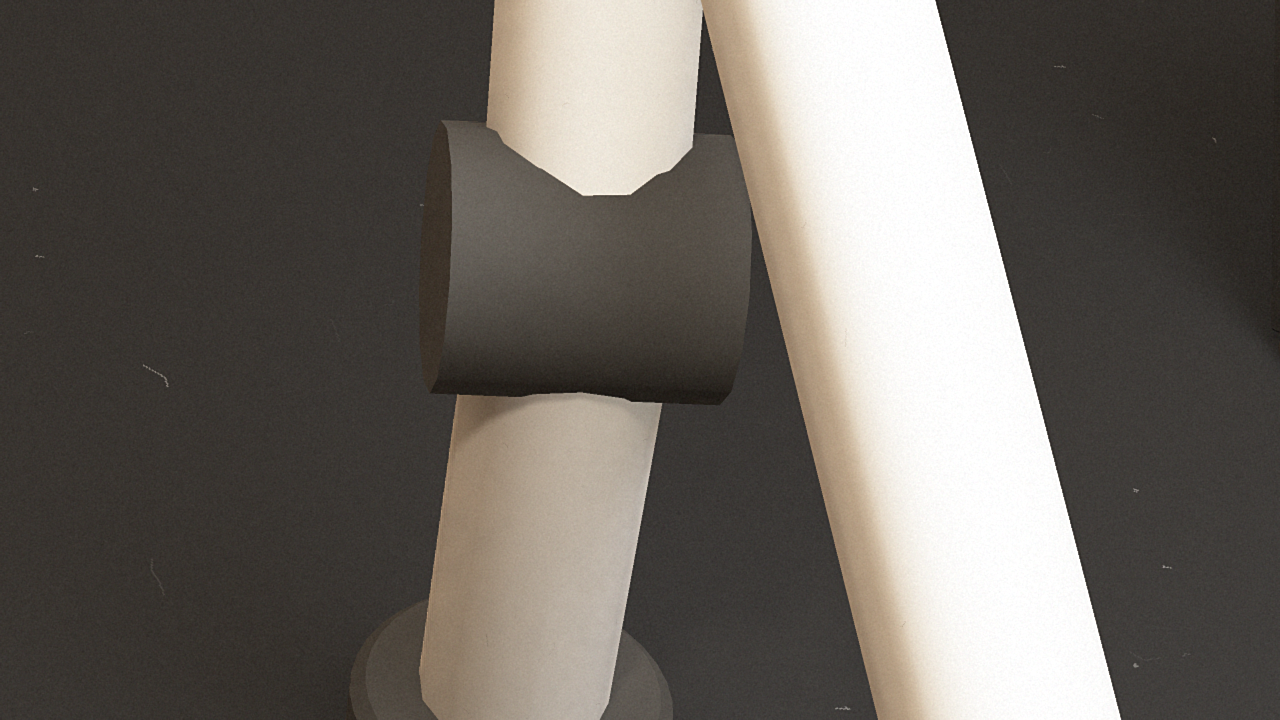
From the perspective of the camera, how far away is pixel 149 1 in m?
1.384

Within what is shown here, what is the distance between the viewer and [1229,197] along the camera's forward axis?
54.32 inches

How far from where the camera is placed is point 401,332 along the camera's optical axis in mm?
1250

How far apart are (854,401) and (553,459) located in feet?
0.460

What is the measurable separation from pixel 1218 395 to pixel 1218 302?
5.4 centimetres

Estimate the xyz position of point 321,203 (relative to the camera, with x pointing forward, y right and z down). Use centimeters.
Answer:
(130.1, -10.8, -5.3)

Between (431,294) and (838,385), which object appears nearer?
(838,385)

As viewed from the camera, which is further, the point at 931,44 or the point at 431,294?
the point at 431,294

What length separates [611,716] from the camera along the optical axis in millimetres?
1068

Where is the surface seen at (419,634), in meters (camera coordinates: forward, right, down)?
(1.084, -0.062, 0.078)

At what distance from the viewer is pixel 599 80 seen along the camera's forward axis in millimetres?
947

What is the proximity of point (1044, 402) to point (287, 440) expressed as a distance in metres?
0.254

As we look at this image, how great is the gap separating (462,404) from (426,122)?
0.361m

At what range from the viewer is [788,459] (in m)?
1.226

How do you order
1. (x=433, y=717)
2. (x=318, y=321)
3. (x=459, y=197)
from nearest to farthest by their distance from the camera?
(x=459, y=197) < (x=433, y=717) < (x=318, y=321)

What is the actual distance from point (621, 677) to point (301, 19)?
392 millimetres

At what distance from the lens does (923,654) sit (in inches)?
33.74

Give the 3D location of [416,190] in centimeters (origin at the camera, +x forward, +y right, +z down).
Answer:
(131.4, -7.7, -5.8)

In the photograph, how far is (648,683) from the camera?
3.545 ft

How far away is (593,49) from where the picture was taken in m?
0.945

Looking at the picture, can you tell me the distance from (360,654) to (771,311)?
26.2cm

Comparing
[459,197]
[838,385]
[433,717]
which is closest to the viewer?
[838,385]
